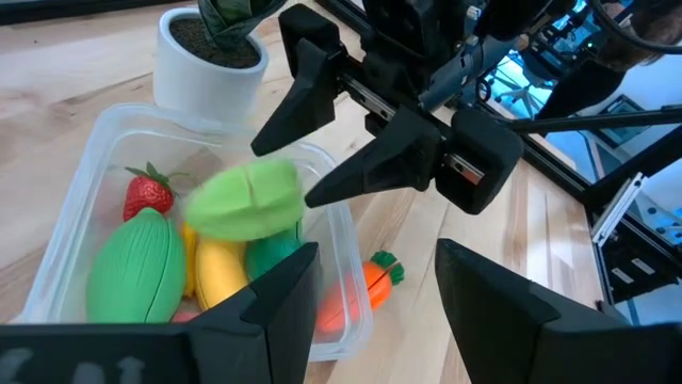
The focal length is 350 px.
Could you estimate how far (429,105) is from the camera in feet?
0.708

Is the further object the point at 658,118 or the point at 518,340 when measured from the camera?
the point at 658,118

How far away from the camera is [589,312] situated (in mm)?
61

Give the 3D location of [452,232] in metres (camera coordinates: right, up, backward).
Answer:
(0.133, -0.045, -0.424)

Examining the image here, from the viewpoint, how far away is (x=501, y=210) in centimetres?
51.3

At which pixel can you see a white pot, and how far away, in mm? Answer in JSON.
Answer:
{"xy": [208, 59], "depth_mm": 294}

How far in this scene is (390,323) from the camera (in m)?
0.299

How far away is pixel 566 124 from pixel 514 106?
2.956 meters

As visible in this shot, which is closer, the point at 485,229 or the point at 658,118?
the point at 485,229

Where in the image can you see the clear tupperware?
[91,181]

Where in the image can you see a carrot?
(372, 288)

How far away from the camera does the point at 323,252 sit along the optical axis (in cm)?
26.5

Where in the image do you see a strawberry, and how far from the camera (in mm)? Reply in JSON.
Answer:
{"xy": [147, 195], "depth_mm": 233}

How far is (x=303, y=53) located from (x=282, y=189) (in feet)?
0.293

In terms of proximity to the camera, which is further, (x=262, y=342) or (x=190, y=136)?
(x=190, y=136)

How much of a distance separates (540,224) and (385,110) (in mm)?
442

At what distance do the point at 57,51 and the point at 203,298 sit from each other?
27.3 centimetres

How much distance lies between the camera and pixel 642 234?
2.193ft

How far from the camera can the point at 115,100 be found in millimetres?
307

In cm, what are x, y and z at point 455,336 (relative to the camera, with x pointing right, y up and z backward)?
(2.9, -3.7, -9.1)

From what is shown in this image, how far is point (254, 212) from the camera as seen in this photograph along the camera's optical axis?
0.683 ft
